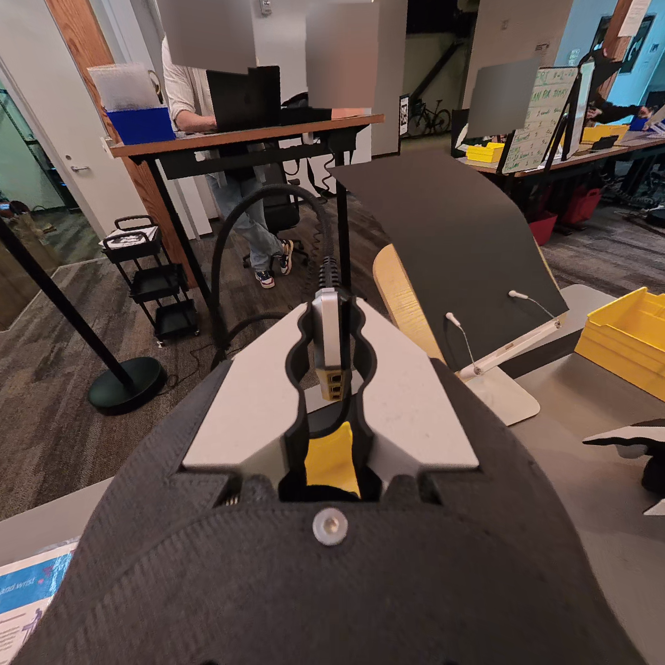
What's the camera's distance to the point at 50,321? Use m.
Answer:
2.3
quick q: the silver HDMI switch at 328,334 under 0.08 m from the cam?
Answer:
No.
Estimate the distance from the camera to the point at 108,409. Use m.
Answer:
1.5
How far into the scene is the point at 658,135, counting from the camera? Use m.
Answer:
2.5
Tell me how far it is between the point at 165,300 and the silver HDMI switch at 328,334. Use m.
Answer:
2.7
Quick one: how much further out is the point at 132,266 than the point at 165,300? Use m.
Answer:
0.6
